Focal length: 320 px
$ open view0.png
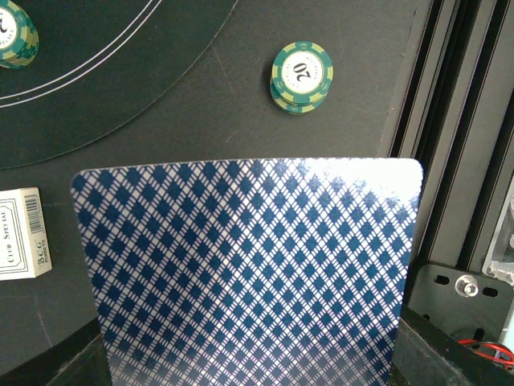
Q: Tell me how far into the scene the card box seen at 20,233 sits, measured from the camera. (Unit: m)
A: 0.222 m.
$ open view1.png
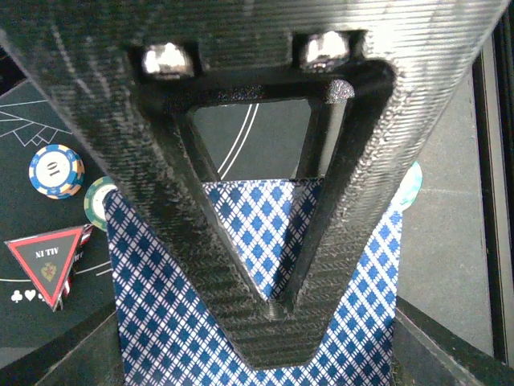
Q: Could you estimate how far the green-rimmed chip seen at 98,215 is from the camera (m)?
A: 0.231 m.
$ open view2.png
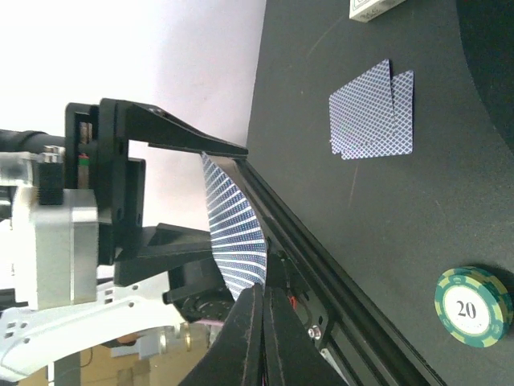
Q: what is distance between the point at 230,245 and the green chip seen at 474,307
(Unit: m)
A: 0.145 m.
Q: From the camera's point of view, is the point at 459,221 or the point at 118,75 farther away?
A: The point at 118,75.
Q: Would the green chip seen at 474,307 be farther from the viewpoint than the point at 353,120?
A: No.
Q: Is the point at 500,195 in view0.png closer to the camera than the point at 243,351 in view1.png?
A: No.
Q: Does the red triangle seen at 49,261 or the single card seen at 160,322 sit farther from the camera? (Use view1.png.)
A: The red triangle.
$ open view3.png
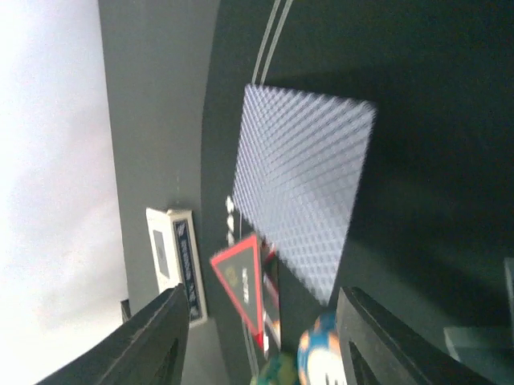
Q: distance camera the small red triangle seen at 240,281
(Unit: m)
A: 0.168 m.
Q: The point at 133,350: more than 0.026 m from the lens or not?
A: Yes.
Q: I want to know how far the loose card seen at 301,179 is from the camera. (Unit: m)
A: 0.128 m.
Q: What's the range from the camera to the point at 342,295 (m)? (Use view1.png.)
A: 0.062 m.
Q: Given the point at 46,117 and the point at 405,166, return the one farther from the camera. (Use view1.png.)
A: The point at 46,117.
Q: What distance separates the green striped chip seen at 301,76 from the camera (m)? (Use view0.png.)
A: 0.206 m.
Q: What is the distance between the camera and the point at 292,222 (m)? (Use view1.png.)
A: 0.068 m.
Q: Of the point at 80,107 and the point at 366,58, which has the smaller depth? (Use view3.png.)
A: The point at 366,58.
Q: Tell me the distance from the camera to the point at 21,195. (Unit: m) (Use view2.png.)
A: 0.116 m.
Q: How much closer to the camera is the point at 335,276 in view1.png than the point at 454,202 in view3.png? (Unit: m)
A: 0.023 m.
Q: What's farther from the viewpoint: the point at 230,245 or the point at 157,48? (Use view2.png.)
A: The point at 157,48.
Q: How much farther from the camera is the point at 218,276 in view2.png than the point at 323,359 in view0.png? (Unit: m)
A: 0.255 m.
